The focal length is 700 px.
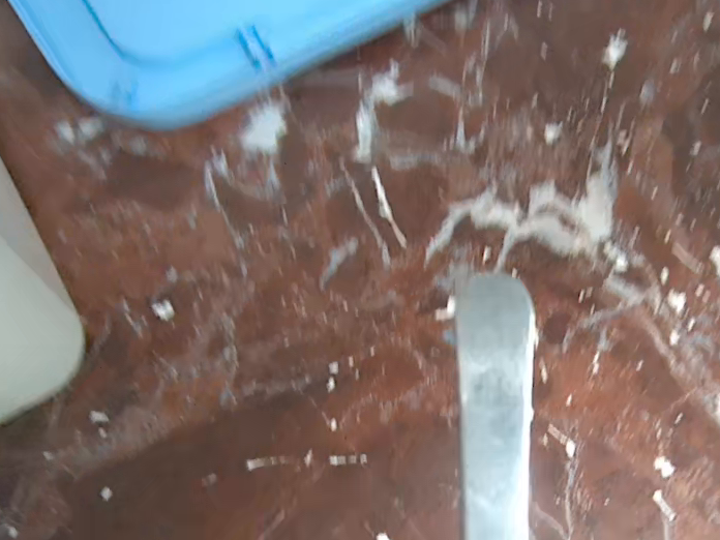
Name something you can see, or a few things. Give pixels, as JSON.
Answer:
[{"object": "metal tweezers", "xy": [495, 426]}]

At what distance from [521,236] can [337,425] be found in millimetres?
106

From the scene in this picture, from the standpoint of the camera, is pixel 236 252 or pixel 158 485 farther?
pixel 236 252

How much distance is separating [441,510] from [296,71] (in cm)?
17.3

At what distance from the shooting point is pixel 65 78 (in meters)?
0.287

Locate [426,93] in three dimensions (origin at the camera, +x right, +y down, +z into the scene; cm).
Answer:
(3.1, -6.7, 31.0)

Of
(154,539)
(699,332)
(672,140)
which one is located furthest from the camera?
(672,140)

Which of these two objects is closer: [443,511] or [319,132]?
[443,511]

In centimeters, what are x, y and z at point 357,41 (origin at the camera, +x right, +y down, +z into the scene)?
(0.2, -8.6, 31.6)

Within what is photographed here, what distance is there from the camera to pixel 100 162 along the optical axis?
29.6 cm

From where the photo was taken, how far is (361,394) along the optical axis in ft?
0.887

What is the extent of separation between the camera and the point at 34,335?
0.225m

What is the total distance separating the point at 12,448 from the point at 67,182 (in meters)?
0.093

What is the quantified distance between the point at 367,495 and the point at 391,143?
13.4 cm

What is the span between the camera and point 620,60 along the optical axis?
12.54 inches

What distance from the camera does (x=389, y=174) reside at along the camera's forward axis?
11.76 inches

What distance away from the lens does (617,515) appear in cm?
25.6

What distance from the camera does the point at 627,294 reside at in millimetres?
285
